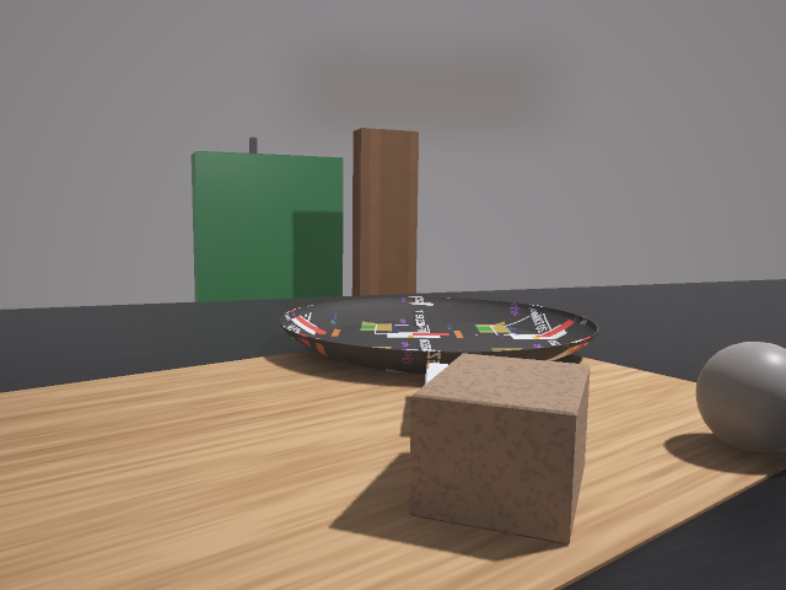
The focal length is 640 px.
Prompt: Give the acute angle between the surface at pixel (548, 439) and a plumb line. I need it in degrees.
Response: ~0 deg

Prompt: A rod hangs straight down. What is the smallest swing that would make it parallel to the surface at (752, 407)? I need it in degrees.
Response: ~2 deg

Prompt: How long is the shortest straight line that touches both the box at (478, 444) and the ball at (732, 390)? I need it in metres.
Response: ~0.062 m

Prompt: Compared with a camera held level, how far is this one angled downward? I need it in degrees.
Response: ~8 deg

